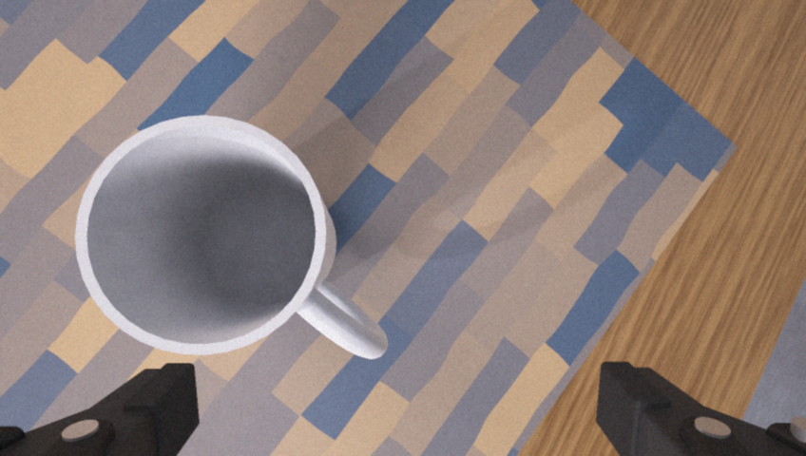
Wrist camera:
Which way is the mug at (213, 241) from the gripper, left or right?
Answer:
The answer is left.
Point (375, 294): nearer than 30 cm to the end effector's fingertips?
Answer:
yes
Please estimate the fingertips' distance from point (234, 90). [cm] A rough figure will do.
Answer:
Point (234, 90) is 20 cm away.
What's the move from fingertips to point (508, 439), per gripper axis, in cm? A rough figure will do.
Answer:
Should be 6 cm to the right, 11 cm down and 13 cm forward.
how far is the mug at (213, 241) in front of gripper along the direction its pointing
[cm] A rough figure will do.
Answer:
I'd say 14 cm.
